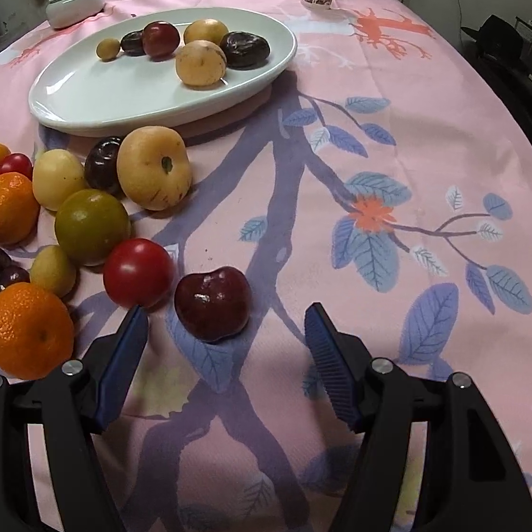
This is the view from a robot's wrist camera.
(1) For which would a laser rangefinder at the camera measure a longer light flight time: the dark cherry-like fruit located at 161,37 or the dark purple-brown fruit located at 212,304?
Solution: the dark cherry-like fruit
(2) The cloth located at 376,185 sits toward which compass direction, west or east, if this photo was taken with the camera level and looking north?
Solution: east
